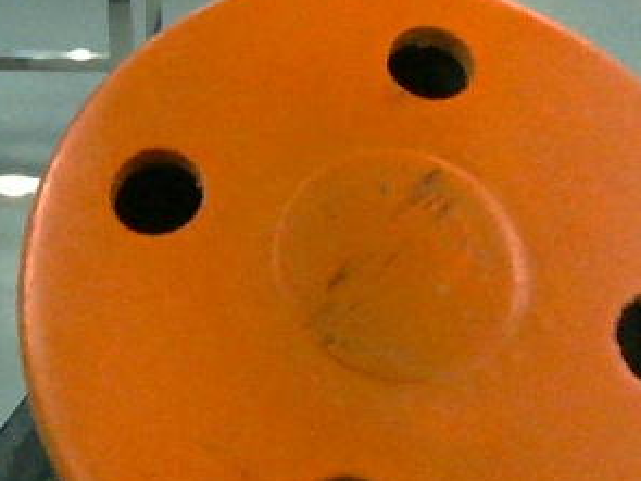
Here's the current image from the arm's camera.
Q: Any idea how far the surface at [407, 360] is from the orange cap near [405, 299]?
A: 0.5 cm
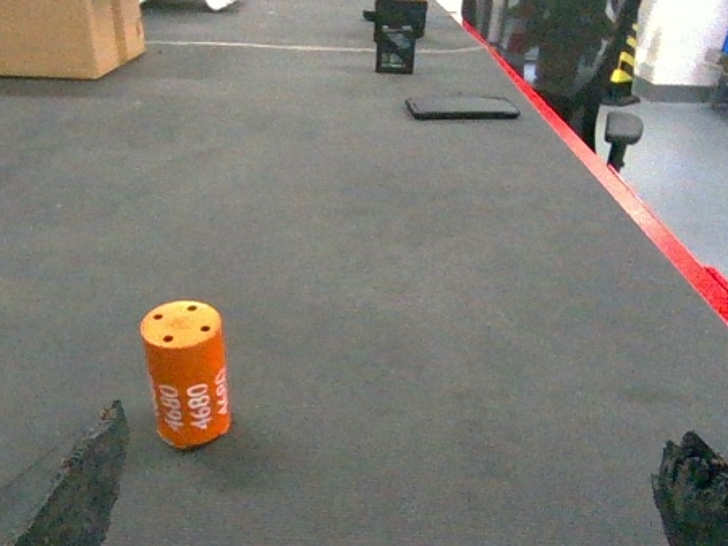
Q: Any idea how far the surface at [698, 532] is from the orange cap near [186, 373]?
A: 29.7 cm
